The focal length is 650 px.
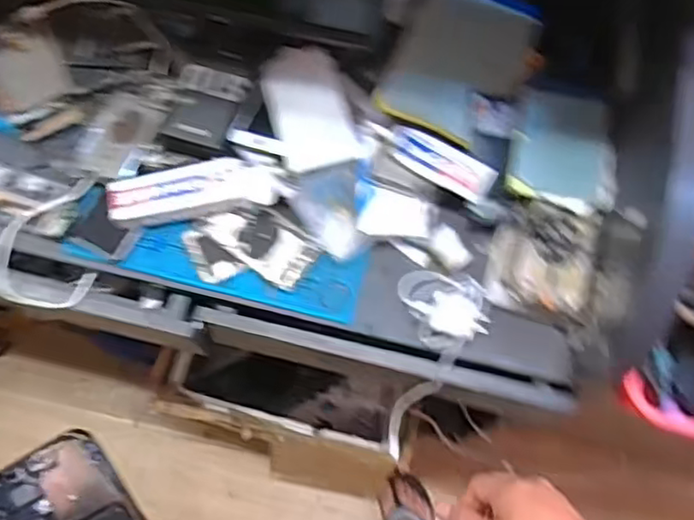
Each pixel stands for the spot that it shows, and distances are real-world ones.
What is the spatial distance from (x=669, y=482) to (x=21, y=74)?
138.5 centimetres

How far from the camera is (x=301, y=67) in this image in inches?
31.07

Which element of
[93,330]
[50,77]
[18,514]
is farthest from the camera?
[93,330]

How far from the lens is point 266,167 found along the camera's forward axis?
29.53 inches

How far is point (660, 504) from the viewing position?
1382 millimetres

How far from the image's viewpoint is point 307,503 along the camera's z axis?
139.1cm

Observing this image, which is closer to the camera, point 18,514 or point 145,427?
point 18,514

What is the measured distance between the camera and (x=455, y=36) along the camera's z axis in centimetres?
78.4

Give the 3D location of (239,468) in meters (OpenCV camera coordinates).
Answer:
(-0.236, 0.450, 1.401)

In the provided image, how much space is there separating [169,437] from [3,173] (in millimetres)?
811

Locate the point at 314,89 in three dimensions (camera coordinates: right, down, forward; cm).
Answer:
(-4.1, -20.8, 77.7)

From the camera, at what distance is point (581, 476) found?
1488mm

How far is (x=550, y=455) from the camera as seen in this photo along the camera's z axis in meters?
1.521

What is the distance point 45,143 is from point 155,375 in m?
0.531

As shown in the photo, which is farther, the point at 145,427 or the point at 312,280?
the point at 145,427

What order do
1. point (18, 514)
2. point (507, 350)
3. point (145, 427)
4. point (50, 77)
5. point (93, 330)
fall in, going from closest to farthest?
point (18, 514), point (507, 350), point (50, 77), point (93, 330), point (145, 427)

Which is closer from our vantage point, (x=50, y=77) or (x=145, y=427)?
(x=50, y=77)

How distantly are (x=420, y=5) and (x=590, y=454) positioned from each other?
1087 millimetres

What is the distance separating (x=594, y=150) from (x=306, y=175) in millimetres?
326

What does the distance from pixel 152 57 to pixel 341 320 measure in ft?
1.334

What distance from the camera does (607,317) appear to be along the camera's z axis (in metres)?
0.657

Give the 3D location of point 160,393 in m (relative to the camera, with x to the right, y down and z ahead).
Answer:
(-0.348, 0.248, 1.190)

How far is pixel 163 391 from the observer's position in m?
1.194
